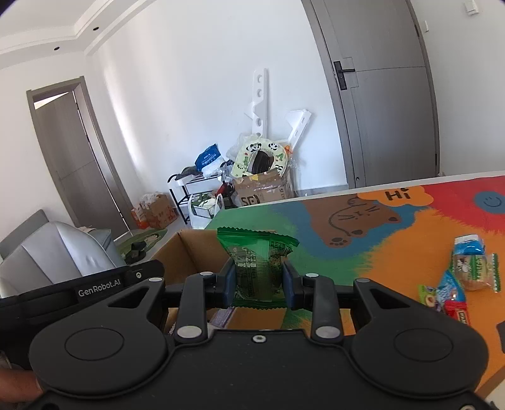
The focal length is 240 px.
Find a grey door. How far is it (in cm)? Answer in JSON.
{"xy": [388, 95], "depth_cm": 143.8}
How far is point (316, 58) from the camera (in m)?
1.458
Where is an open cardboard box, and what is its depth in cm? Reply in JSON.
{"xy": [189, 252], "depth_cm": 33.2}
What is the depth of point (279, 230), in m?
0.445
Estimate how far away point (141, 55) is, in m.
1.738
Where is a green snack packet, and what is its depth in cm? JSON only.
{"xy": [257, 263], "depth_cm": 12.5}
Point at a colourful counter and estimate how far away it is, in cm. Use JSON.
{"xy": [395, 252], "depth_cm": 29.8}
